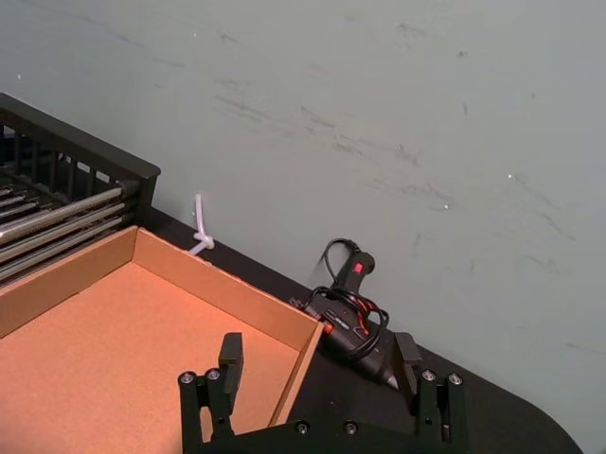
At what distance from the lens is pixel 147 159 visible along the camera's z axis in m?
0.460

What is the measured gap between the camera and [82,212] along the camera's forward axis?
30.7cm

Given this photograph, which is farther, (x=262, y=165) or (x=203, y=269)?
(x=262, y=165)

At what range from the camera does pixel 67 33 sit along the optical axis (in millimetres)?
439

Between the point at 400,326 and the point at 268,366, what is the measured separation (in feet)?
0.602

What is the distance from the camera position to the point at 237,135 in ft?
1.349

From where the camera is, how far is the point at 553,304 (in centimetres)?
37.4

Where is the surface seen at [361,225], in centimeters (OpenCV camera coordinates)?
(6.0, -0.8, 40.3)

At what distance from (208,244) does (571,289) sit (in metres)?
0.381

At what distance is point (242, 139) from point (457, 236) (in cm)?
25.0

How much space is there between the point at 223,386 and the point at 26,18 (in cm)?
53.7

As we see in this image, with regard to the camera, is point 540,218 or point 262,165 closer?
point 540,218

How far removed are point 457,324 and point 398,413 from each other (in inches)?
5.43

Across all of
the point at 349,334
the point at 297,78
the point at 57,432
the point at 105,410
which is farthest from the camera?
the point at 297,78

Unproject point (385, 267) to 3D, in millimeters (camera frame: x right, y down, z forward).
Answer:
(89, 38, 412)

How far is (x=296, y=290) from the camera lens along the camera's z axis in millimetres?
425

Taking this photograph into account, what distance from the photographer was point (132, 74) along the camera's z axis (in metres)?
0.429

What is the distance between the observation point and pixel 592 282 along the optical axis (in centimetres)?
35.6

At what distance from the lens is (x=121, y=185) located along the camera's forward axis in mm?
326

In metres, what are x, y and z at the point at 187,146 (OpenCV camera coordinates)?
(-0.139, -0.102, 0.436)

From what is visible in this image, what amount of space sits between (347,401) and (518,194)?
24.5cm

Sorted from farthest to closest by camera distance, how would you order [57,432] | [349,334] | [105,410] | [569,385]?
[569,385] > [349,334] > [105,410] > [57,432]

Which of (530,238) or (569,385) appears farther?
(569,385)
